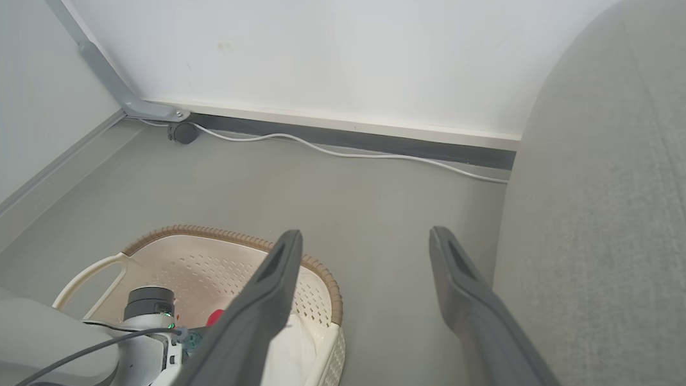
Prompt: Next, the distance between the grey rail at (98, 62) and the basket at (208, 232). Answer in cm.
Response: ~64.3 centimetres

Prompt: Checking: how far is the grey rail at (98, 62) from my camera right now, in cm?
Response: ~72.1 centimetres

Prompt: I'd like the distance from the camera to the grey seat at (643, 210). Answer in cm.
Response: ~11.0 centimetres

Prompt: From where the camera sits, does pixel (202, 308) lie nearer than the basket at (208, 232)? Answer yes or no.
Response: no

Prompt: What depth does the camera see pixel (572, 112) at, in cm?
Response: ~18.7 centimetres

